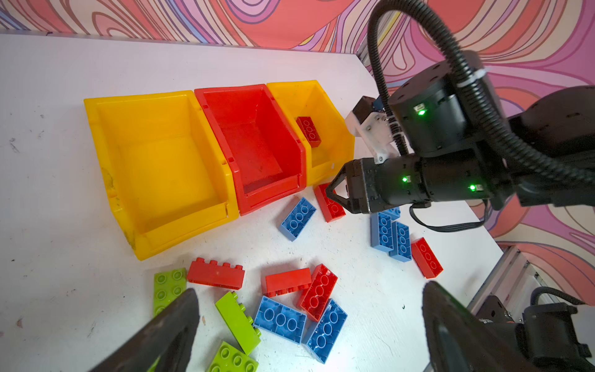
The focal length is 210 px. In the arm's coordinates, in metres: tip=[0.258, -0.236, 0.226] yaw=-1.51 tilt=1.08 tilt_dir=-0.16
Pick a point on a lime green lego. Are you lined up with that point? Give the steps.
Lime green lego: at (238, 322)
Going straight down, the gripper lands at: (237, 317)
Gap right in the image ≈ 0.002 m
Gap up in the image ≈ -0.003 m
Image right, in the arm's axes = (cos(yaw), sin(yaw)) = (cos(-1.51), sin(-1.51)) = (0.061, -0.998)
Image up, in the arm's axes = (-sin(yaw), cos(yaw)) = (0.998, 0.061)
Move = gap right · image right + gap up · image up = 0.002 · (0.061, -0.998) + (-0.003) · (0.998, 0.061) = (-0.003, -0.002) m
Target = tip + move = (0.258, -0.236) + (-0.003, -0.002) = (0.255, -0.238) m
Distance to move = √((-0.003)² + (-0.002)²) = 0.004 m
Lined up (within 0.02 m)? 0.004 < 0.02, so yes
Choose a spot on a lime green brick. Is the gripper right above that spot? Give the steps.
Lime green brick: at (168, 282)
Going straight down, the gripper lands at: (237, 317)
Gap right in the image ≈ -0.081 m
Gap up in the image ≈ 0.034 m
Image right, in the arm's axes = (cos(yaw), sin(yaw)) = (cos(-1.51), sin(-1.51)) = (0.061, -0.998)
Image up, in the arm's axes = (-sin(yaw), cos(yaw)) = (0.998, 0.061)
Move = gap right · image right + gap up · image up = -0.081 · (0.061, -0.998) + 0.034 · (0.998, 0.061) = (0.029, 0.083) m
Target = tip + move = (0.258, -0.236) + (0.029, 0.083) = (0.287, -0.153) m
Distance to move = √(0.029² + 0.083²) = 0.088 m
Lined up (within 0.02 m)? 0.088 ≥ 0.02, so no
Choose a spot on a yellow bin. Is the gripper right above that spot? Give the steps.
Yellow bin: at (168, 180)
Going straight down, the gripper lands at: (237, 317)
Gap right in the image ≈ -0.120 m
Gap up in the image ≈ 0.164 m
Image right, in the arm's axes = (cos(yaw), sin(yaw)) = (cos(-1.51), sin(-1.51)) = (0.061, -0.998)
Image up, in the arm's axes = (-sin(yaw), cos(yaw)) = (0.998, 0.061)
Move = gap right · image right + gap up · image up = -0.120 · (0.061, -0.998) + 0.164 · (0.998, 0.061) = (0.156, 0.130) m
Target = tip + move = (0.258, -0.236) + (0.156, 0.130) = (0.414, -0.106) m
Distance to move = √(0.156² + 0.130²) = 0.203 m
Lined up (within 0.02 m)? 0.203 ≥ 0.02, so no
